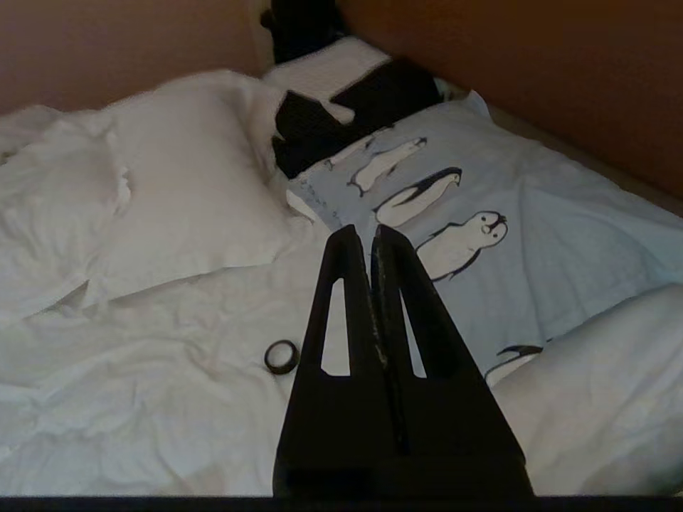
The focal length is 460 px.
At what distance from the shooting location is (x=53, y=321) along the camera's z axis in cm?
98.3

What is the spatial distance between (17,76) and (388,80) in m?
1.750

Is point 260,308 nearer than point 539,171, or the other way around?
point 539,171

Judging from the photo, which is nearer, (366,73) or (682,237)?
(682,237)

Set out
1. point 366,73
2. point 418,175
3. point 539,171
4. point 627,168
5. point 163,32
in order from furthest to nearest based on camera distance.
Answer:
point 163,32
point 366,73
point 627,168
point 418,175
point 539,171

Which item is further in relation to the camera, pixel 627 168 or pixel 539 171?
pixel 627 168

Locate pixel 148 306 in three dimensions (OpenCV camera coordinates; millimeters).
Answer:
(-394, 102, 938)

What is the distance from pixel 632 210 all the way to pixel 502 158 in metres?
0.152

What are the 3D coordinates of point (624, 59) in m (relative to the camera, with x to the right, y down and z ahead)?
(0.396, -0.276, 0.652)

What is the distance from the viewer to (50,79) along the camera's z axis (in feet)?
6.752

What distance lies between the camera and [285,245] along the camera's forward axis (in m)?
0.979

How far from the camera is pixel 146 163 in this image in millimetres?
1037

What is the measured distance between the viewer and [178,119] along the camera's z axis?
114.1 centimetres

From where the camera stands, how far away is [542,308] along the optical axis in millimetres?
468

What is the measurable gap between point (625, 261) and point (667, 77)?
30.6 cm

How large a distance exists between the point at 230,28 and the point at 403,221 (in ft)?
6.530

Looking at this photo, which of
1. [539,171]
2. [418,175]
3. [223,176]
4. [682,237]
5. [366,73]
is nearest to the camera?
[682,237]

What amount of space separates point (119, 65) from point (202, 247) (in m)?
1.627

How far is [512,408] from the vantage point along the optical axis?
1.622 feet

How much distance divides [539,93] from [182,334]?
0.791m

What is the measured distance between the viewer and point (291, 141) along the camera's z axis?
123.7 cm

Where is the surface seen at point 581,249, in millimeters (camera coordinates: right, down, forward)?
(243, -7, 471)

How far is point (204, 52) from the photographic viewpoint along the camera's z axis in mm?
2201
